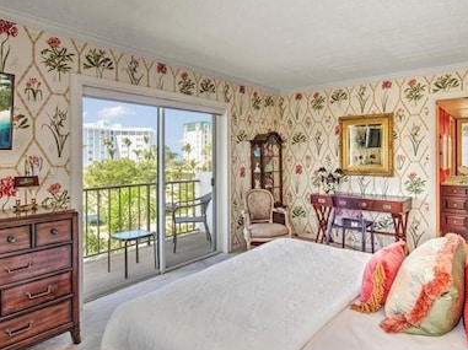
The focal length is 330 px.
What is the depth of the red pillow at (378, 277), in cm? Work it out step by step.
Edges: (397, 241), (364, 313)
Actual span ≈ 40.3 cm
Apparent span = √((397 - 364)² + (313 - 241)²) = 79 px
Depth = focal length · actual span / apparent span = 330 · 40.3 / 79 = 168.3 cm
